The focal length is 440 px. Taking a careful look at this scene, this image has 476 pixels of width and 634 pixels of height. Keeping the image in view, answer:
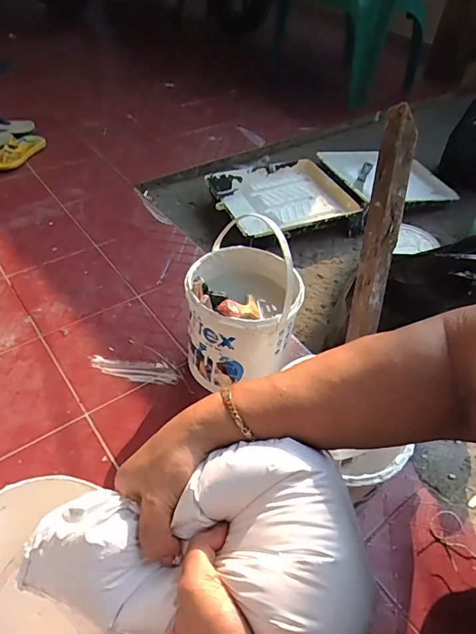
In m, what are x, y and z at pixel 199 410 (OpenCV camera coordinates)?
(-0.031, 0.074, 0.346)

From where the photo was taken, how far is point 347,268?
105.5cm

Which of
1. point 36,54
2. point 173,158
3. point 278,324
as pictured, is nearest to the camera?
point 278,324

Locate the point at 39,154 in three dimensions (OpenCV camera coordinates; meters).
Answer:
(-0.572, -0.469, 1.264)

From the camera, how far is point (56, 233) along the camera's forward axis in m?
1.001

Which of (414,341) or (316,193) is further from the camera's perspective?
(316,193)

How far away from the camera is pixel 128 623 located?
12.73 inches

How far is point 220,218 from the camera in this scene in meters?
1.081

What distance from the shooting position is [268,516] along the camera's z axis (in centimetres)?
30.9

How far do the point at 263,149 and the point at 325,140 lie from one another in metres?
0.308

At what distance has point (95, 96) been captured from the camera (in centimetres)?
156.8

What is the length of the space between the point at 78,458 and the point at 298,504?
0.452m

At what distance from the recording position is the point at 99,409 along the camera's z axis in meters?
0.709

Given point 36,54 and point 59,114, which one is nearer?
point 59,114

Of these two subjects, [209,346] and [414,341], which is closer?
[414,341]

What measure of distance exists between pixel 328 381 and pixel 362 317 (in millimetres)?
260

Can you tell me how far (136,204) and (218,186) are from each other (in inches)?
9.00

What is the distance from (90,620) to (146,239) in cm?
79.6

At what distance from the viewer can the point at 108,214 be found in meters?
1.053

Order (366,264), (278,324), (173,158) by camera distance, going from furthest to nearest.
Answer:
(173,158)
(278,324)
(366,264)

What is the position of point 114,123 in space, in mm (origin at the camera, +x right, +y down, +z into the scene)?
(-398, -623, 1413)

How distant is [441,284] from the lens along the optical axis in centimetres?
64.2

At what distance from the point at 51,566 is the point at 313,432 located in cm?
22.2
